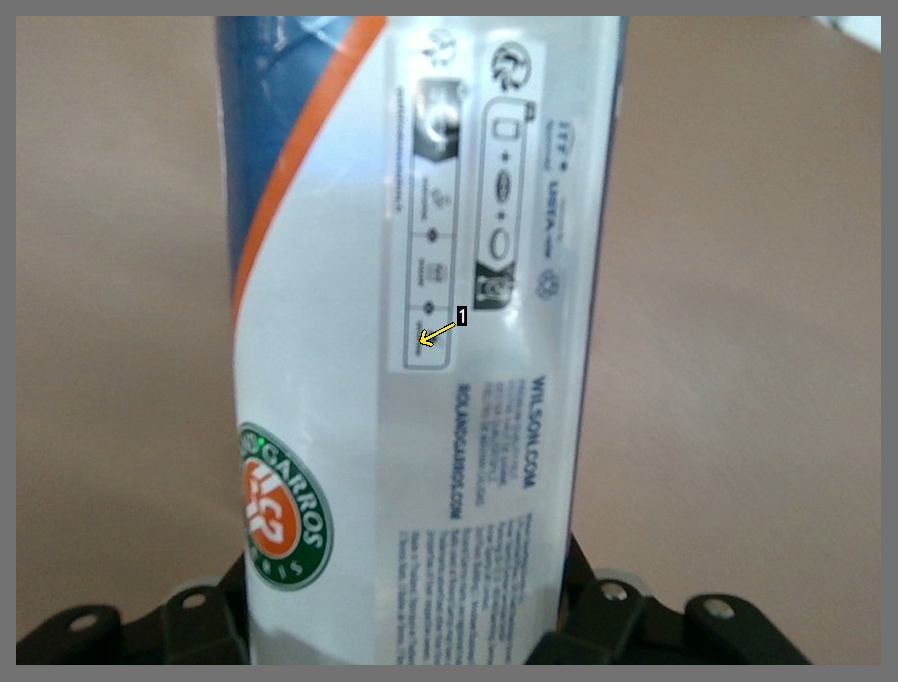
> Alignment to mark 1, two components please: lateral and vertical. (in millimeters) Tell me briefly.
Translate 6 mm right and 70 mm up.
